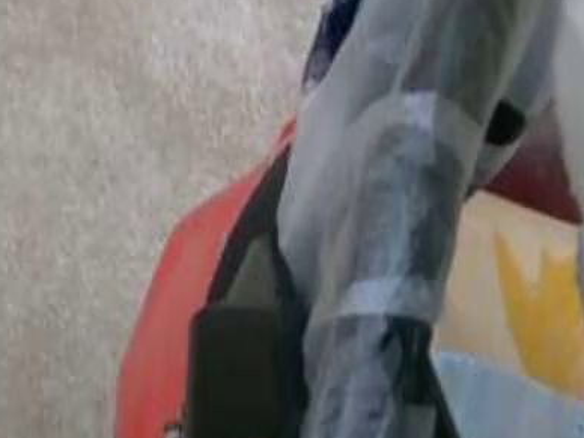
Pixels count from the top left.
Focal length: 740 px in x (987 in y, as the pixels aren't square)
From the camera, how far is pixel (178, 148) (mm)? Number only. 537
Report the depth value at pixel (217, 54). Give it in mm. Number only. 596
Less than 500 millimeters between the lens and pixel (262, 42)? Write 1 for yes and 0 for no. 0
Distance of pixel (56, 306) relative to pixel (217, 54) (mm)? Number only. 223
